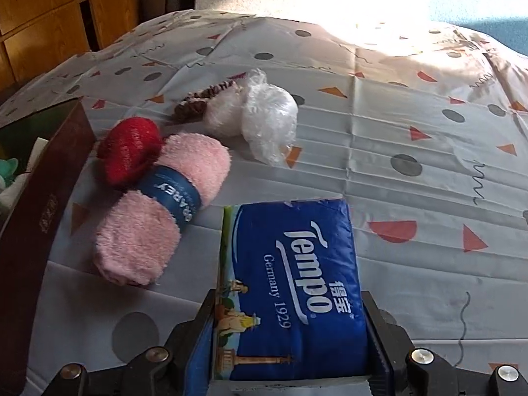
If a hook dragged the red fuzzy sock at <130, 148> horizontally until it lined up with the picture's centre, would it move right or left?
Right.
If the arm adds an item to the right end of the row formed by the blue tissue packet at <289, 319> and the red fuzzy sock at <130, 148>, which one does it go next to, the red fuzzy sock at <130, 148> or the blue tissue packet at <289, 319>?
The blue tissue packet.
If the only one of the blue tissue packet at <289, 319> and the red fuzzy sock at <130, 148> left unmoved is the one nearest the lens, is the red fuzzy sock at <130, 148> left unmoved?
No.
